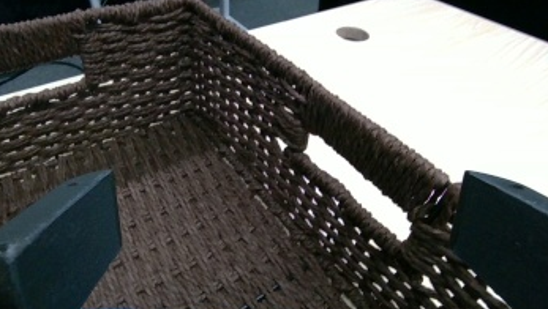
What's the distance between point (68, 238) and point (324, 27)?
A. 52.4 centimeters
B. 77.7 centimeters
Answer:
A
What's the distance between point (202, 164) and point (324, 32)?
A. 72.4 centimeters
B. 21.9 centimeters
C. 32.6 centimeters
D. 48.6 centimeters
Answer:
C
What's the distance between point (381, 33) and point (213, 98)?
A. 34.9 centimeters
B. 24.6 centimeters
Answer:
A
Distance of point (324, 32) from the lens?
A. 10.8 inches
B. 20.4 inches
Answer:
B
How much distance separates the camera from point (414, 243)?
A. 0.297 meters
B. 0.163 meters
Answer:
B
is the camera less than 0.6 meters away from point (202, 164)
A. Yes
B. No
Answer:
A
